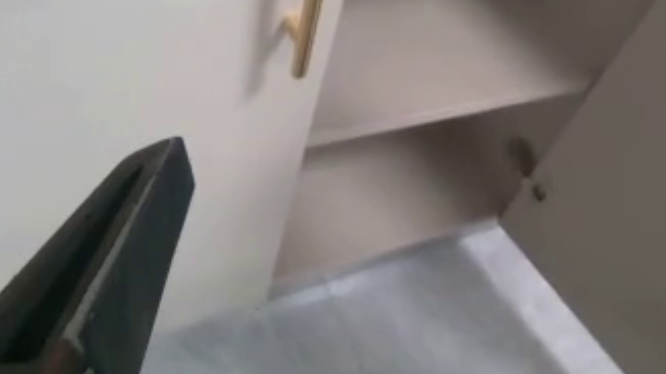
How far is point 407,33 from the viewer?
0.728m

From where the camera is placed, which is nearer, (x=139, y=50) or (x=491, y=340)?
(x=139, y=50)

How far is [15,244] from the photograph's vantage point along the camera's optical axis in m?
0.584

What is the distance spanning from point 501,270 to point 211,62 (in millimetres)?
761

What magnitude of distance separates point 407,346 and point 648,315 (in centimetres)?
35.4

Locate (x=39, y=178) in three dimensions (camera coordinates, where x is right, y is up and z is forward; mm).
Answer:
(-222, 6, 525)

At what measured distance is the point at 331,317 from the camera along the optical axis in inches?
38.89

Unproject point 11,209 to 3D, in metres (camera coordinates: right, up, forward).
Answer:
(-0.251, -0.018, 0.543)

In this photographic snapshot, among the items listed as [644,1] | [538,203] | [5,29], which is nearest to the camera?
[5,29]

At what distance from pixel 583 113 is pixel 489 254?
0.397 m

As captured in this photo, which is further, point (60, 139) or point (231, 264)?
point (231, 264)

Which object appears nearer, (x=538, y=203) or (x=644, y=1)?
(x=644, y=1)

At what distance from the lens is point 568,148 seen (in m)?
0.819

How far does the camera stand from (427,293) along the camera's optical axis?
105.3cm

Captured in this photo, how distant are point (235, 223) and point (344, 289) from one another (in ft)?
1.213

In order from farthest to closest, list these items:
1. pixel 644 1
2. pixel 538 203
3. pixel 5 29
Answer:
pixel 538 203 → pixel 644 1 → pixel 5 29

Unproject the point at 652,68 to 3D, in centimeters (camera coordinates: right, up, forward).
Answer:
(33.5, 12.4, 66.9)

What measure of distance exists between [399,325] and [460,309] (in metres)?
0.111

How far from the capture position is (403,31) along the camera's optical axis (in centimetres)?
72.9

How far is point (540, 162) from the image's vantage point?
876mm

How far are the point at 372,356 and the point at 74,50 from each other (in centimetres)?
67.1

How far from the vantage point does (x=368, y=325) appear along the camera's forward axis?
3.265 feet

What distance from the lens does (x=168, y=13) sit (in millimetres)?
427
